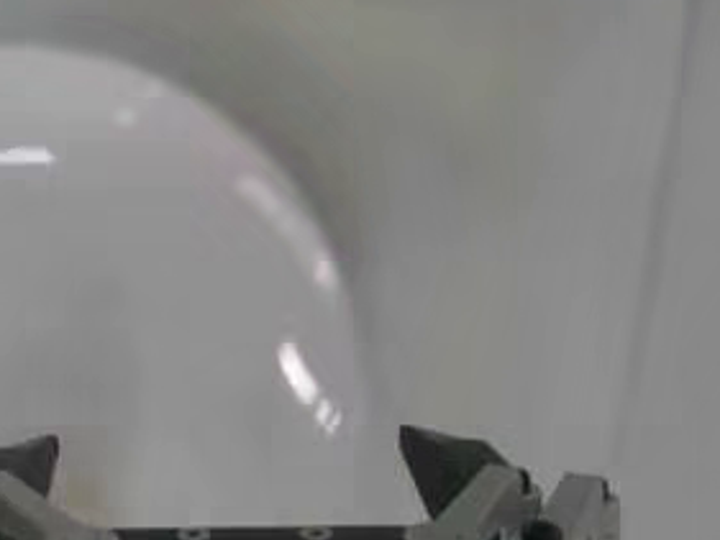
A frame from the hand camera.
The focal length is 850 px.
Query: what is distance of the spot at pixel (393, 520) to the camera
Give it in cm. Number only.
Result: 46.0
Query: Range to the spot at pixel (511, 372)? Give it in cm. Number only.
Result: 49.8
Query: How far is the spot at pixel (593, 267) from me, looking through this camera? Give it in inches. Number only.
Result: 20.7
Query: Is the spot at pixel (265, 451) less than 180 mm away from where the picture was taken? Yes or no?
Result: No.
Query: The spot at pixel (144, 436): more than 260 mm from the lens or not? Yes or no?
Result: Yes.
